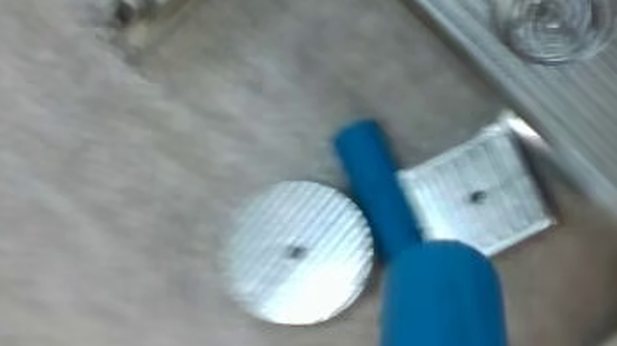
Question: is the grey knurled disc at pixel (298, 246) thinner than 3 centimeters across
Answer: no

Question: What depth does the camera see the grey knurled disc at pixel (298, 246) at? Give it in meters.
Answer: 0.360 meters

